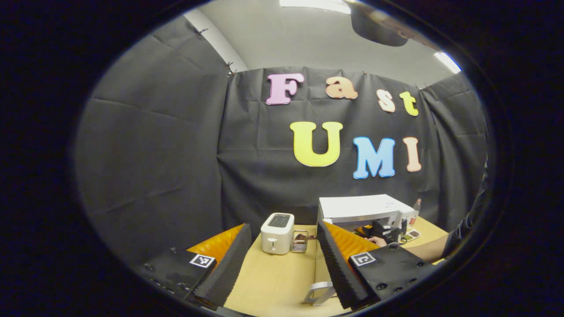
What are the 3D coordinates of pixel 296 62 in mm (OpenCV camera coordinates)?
(247, -1898, 1805)

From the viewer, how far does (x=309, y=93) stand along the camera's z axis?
0.930 meters

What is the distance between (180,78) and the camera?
1.485 feet

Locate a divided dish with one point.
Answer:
(412,235)

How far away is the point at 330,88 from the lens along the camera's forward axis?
908 millimetres

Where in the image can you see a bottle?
(416,210)

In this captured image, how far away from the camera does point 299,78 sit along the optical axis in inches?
37.18

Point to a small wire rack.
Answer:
(300, 241)

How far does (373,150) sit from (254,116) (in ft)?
2.943

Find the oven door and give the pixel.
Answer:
(321,281)

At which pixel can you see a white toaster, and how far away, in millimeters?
(277, 233), 521 millimeters

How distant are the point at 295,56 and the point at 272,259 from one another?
2.682m

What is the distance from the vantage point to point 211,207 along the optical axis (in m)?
0.752

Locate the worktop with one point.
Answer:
(273, 277)

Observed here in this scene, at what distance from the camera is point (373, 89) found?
32.74 inches

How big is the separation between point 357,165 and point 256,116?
80.5cm

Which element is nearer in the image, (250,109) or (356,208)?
(356,208)

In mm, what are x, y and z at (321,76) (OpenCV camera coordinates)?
(320, -786, 918)

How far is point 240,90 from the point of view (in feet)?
3.122

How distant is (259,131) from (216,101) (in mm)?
398

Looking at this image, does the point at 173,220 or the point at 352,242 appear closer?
the point at 352,242

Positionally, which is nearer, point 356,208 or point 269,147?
point 356,208

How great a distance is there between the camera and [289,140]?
2.977 ft
